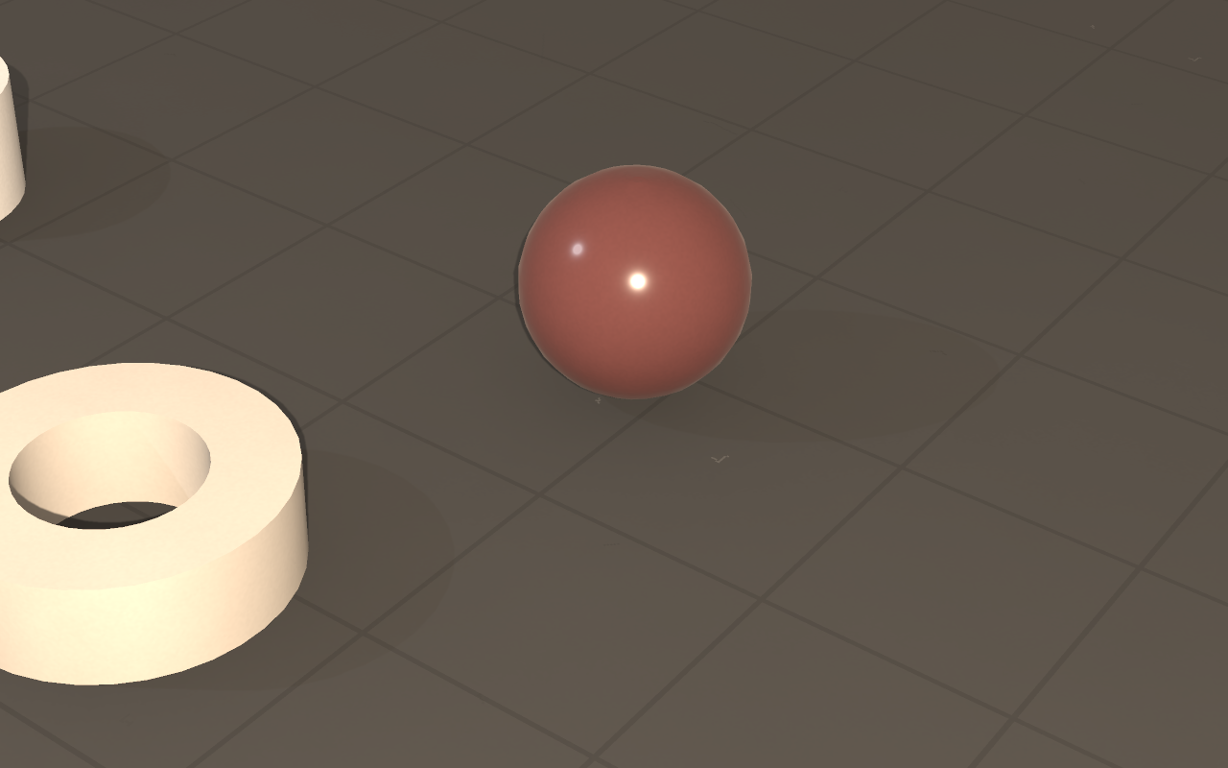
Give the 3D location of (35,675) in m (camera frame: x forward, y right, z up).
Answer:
(0.329, -0.090, -0.045)

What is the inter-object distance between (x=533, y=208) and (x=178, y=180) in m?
0.078

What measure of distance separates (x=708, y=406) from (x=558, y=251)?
0.044m

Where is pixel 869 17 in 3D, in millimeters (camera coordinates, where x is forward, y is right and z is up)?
(539, 65, 93)

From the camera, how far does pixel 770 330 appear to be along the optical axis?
1.367ft

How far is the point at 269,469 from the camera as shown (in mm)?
344

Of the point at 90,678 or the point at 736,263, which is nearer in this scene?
the point at 90,678

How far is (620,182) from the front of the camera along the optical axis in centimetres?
37.7

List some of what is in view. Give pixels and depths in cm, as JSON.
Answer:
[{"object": "ball", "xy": [634, 282], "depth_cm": 36.8}]

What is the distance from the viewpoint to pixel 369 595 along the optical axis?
0.348m

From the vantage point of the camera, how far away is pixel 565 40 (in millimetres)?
523

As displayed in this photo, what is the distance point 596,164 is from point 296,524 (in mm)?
153

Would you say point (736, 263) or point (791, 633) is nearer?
point (791, 633)

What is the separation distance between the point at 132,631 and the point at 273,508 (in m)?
0.029

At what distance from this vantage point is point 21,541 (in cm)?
32.7

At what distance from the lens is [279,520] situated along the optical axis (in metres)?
0.336

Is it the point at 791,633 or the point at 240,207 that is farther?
the point at 240,207

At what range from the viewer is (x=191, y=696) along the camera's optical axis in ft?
1.073
